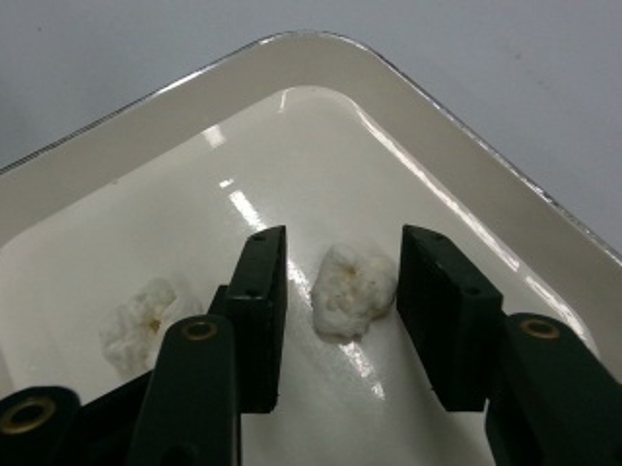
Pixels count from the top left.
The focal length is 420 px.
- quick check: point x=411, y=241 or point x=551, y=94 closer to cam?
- point x=411, y=241
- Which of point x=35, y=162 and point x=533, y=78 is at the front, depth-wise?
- point x=35, y=162
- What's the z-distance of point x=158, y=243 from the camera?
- 12.6 centimeters
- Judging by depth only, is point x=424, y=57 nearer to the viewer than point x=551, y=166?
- no
